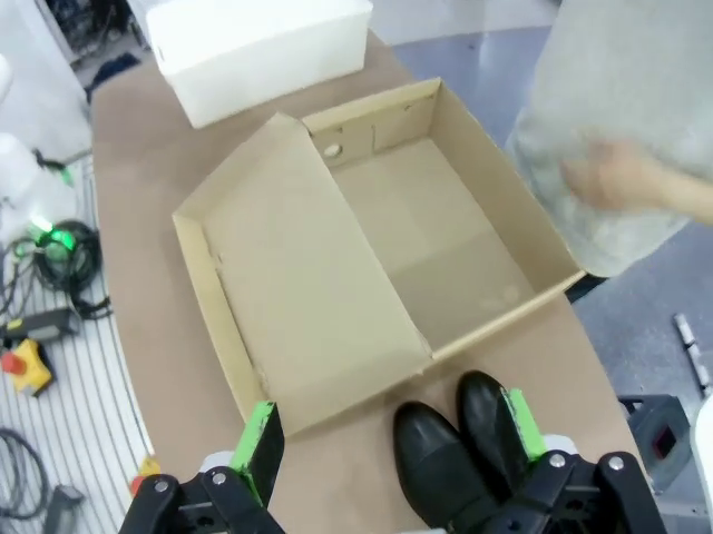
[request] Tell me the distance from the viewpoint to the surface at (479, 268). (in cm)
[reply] 53.8 cm
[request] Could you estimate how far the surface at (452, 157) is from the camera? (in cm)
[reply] 58.2 cm
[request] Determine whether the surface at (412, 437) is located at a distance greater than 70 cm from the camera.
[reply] nope
